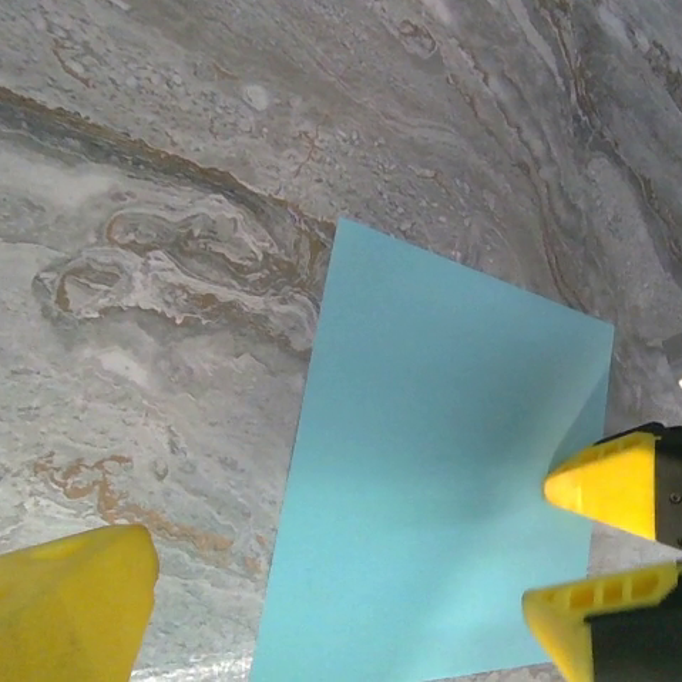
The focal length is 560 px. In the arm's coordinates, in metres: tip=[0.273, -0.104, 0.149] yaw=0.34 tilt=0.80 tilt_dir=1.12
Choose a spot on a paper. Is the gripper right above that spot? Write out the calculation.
Paper: pixel (430, 456)
Spot straight below the gripper: (207, 461)
Offset right in the image ~ 0.102 m
Offset up in the image ~ -0.004 m
Image right, in the arm's axes = (cos(yaw), sin(yaw)) = (cos(0.34), sin(0.34)) = (0.943, 0.333)
Image up, in the arm's axes = (-sin(yaw), cos(yaw)) = (-0.333, 0.943)
Move = offset right * image right + offset up * image up = 0.102 * (0.943, 0.333) + (-0.004) * (-0.333, 0.943) = (0.098, 0.030) m
Target = tip + move = (0.273, -0.104) + (0.098, 0.030) = (0.371, -0.074) m
Distance to move = sqrt(0.098**2 + 0.030**2) = 0.102 m
Lined up (within 0.02 m)? 0.102 >= 0.02, so no
